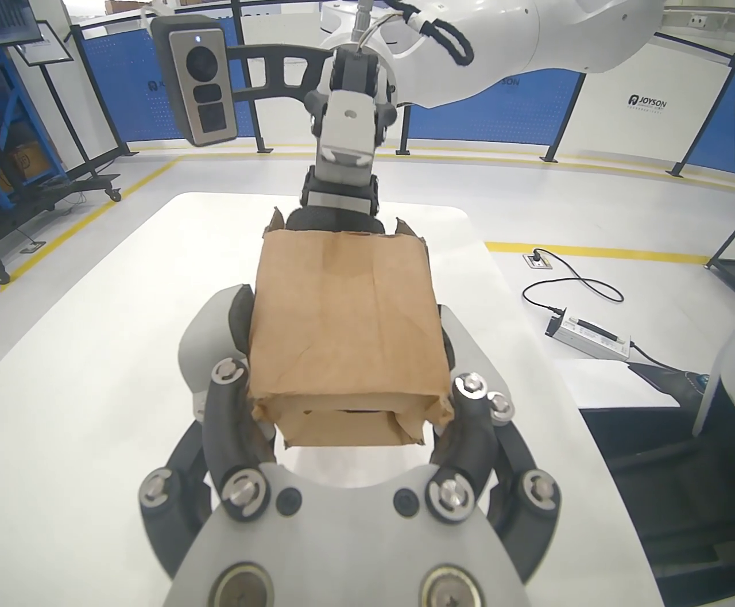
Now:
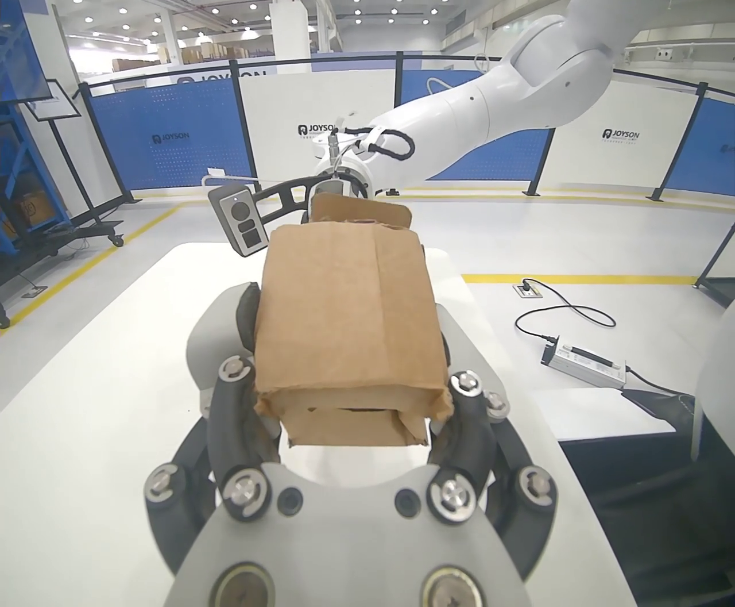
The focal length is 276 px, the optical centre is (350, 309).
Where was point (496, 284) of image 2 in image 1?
[506, 253]
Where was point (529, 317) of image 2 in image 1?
[537, 287]
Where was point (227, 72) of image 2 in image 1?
[228, 12]
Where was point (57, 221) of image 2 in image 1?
[52, 173]
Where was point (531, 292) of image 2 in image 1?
[541, 262]
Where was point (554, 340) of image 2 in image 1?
[561, 312]
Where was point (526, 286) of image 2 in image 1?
[536, 256]
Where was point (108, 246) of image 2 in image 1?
[105, 200]
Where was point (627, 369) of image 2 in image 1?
[631, 344]
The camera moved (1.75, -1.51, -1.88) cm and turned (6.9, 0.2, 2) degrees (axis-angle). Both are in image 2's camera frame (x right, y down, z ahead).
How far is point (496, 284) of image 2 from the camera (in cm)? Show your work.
Match in image 1: (506, 253)
Lens distortion: small
Corrected for the turn = (506, 253) rotated by (-6.9, -0.2, -2) degrees = (501, 282)
Shift in x = 501 - 496 = 5 px, too small to triangulate
Depth by eye ≈ 157.5 cm
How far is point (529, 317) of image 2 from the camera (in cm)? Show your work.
Match in image 1: (537, 287)
Lens distortion: small
Corrected for the turn = (537, 287) rotated by (-6.9, -0.2, -2) degrees = (535, 314)
Shift in x = 535 - 529 = 6 px, too small to triangulate
Depth by eye ≈ 134.8 cm
